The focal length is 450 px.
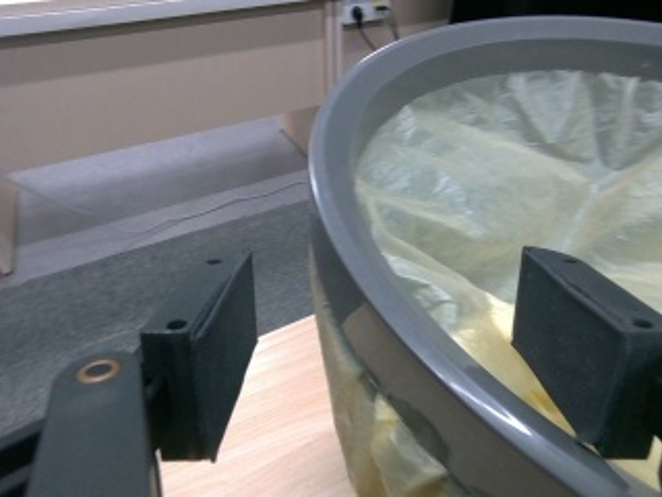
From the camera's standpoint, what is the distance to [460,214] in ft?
0.60

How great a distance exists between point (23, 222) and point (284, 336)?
164.4cm

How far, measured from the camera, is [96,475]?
49mm

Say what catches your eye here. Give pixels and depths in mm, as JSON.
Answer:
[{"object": "bag", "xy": [638, 195], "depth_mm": 205}]

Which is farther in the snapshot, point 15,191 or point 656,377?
point 15,191

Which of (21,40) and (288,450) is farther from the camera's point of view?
(21,40)

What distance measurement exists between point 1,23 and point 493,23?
129.6cm

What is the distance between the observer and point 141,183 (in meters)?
1.87

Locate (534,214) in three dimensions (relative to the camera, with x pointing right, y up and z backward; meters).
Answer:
(0.095, 0.016, -0.204)

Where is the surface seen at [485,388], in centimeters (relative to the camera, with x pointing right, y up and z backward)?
(2.4, -2.2, -6.9)

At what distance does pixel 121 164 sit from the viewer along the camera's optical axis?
199.5cm

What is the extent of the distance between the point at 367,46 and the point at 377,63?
1516 millimetres

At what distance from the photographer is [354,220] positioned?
98mm

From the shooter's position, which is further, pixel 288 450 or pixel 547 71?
pixel 288 450

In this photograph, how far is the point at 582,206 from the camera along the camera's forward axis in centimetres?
21.5

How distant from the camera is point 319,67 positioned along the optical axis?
1.57 meters

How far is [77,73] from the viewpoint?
1.24 meters

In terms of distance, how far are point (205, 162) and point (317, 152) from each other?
6.494 ft
